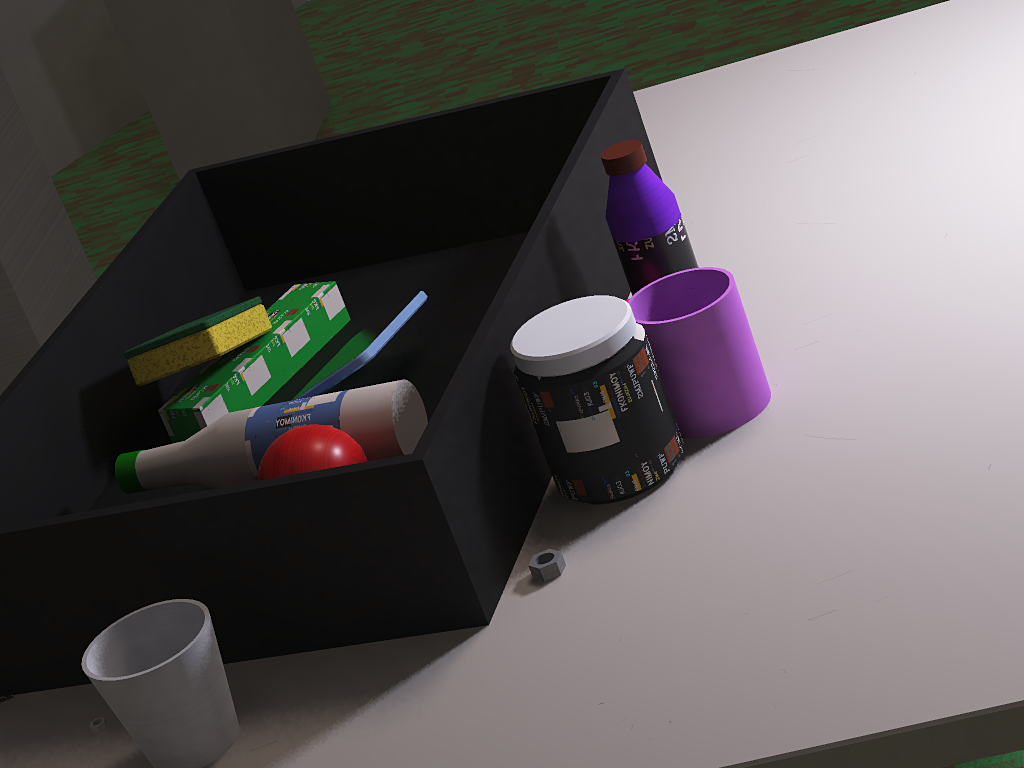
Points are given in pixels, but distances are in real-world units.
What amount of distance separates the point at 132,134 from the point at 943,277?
13.882ft

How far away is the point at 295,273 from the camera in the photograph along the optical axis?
81.29 inches

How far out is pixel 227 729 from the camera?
1.422 m

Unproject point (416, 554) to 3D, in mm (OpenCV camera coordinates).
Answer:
(-57, 103, 1439)

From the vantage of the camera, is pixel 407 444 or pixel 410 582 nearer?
pixel 410 582

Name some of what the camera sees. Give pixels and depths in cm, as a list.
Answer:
- cup (170,694): 138.6 cm
- bottle (253,431): 167.9 cm

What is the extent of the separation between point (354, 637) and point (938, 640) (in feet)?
1.258

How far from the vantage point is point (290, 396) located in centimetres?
185.2

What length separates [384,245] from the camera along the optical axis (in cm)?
202.9

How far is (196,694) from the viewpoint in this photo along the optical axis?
4.579ft

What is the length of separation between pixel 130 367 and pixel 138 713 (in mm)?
458

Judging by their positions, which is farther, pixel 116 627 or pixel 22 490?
pixel 22 490

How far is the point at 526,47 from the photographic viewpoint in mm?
5265

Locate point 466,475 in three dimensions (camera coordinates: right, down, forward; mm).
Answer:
(-28, 56, 1461)

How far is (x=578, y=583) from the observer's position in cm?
146.1

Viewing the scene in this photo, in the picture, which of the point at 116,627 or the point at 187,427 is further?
the point at 187,427

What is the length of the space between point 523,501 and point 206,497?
211 mm

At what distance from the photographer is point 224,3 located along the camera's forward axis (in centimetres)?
480.3
